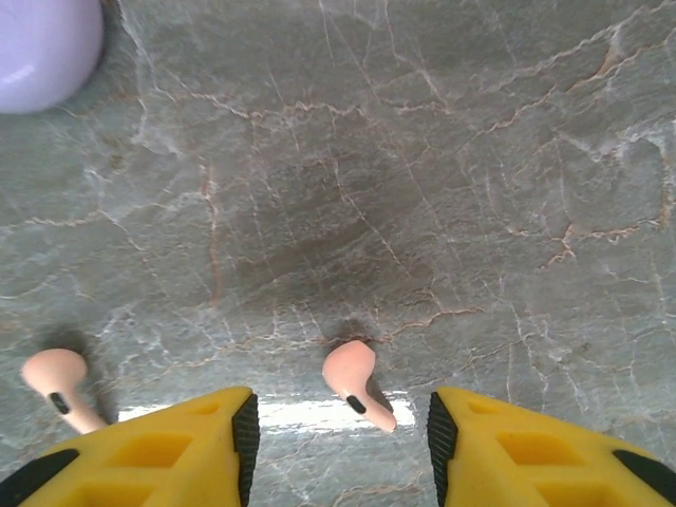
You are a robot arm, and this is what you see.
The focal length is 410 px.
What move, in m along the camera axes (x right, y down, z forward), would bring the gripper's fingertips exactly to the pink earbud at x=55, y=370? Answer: (-0.083, -0.001, 0.025)
